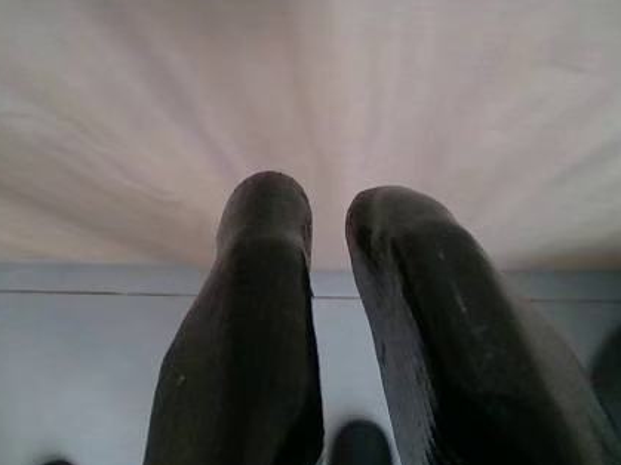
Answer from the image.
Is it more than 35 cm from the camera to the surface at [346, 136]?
No

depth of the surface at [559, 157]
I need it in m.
It's roughly 0.235 m from the lens.

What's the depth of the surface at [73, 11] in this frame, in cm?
About 12.3 cm.

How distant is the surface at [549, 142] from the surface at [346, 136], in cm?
approx 7.3 cm

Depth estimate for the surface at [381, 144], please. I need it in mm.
The depth is 219 mm.

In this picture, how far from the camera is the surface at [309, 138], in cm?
The surface at [309, 138] sits about 21.0 cm away.

